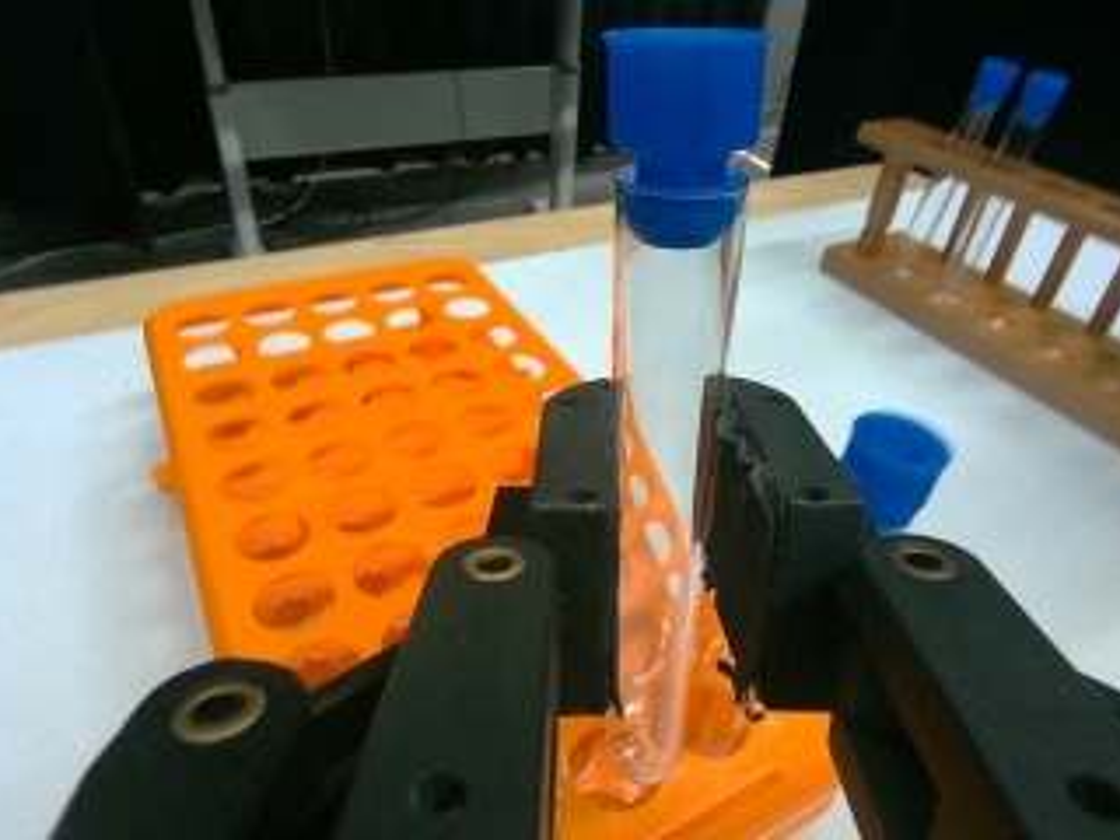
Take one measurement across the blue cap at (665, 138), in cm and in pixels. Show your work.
Physical size ≈ 1.2 cm
Edge pixels: (614, 138), (757, 138)
Size in pixels = 757 - 614 = 143 px
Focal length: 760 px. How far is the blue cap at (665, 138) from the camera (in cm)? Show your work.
Distance from the camera = focal length * physical size / size in pixels = 760 * 1.2 / 143 = 6.4 cm
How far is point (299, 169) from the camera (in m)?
2.028
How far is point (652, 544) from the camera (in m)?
0.086
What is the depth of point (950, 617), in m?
0.064
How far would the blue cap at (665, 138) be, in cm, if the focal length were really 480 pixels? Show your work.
Distance from the camera = focal length * physical size / size in pixels = 480 * 1.2 / 143 = 4.0 cm
